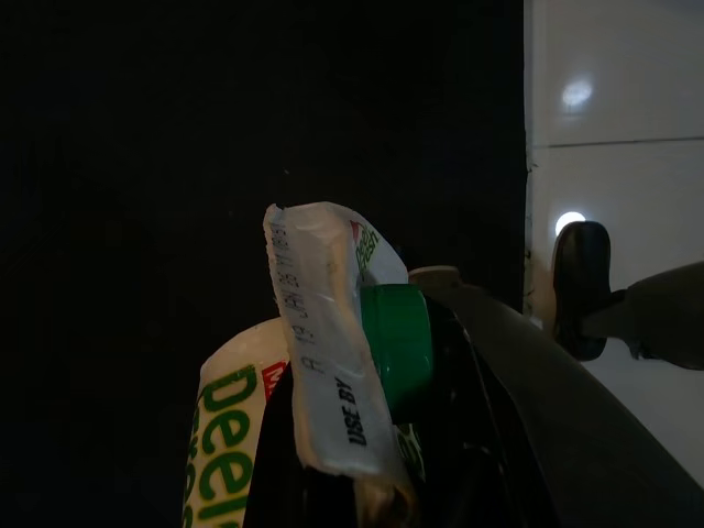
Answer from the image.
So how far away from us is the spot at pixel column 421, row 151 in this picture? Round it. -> 0.59 meters
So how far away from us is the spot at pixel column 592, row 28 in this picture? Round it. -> 0.59 meters
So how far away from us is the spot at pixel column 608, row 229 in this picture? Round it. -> 0.60 meters
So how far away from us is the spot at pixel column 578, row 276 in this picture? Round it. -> 0.59 meters
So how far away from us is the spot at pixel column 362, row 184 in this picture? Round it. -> 0.59 meters
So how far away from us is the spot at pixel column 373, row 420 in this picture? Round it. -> 0.06 meters
